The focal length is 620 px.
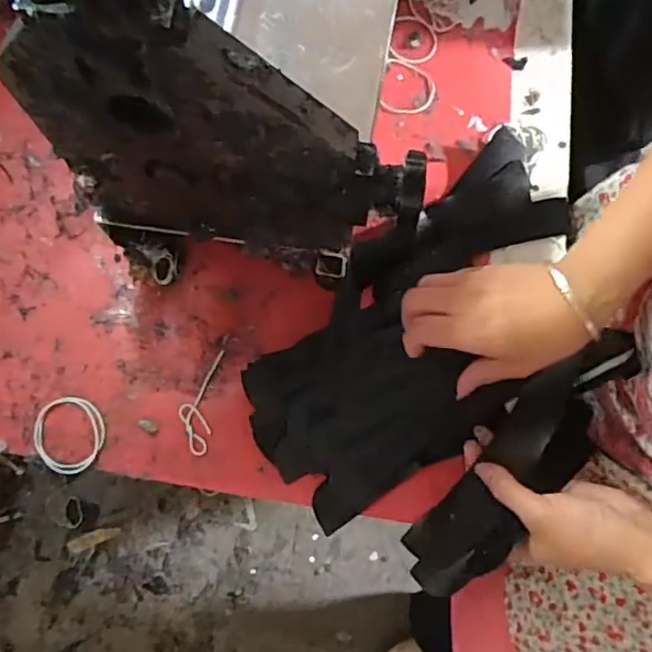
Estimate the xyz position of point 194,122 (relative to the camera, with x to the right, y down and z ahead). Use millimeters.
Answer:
(-68, -106, 323)

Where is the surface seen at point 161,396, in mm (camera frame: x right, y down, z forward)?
(-129, 56, 490)

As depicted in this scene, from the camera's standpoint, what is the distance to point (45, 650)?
1.112 m

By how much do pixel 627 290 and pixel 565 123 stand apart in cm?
25.9

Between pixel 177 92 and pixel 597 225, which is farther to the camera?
pixel 597 225

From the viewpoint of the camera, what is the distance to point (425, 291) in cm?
43.2

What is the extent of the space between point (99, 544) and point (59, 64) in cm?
102.5

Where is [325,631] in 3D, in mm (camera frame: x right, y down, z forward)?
(-1, 539, 1099)

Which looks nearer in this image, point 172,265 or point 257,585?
point 172,265

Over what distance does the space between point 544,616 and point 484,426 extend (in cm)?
20.0

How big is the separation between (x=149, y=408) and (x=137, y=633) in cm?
81.3

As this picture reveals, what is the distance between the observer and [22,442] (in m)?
0.487

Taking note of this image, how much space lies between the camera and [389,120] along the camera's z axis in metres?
0.541

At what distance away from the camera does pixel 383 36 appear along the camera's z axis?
363mm

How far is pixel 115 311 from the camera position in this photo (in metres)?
0.518

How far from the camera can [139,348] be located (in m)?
0.502

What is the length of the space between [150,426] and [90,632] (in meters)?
0.842

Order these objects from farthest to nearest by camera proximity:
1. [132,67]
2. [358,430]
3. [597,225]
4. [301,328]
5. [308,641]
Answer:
1. [308,641]
2. [301,328]
3. [358,430]
4. [597,225]
5. [132,67]

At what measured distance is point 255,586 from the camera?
3.662 feet

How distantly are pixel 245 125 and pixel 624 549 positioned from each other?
1.083 ft

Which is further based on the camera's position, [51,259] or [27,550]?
[27,550]

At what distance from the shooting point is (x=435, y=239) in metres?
0.520

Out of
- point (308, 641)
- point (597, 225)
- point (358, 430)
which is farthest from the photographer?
point (308, 641)
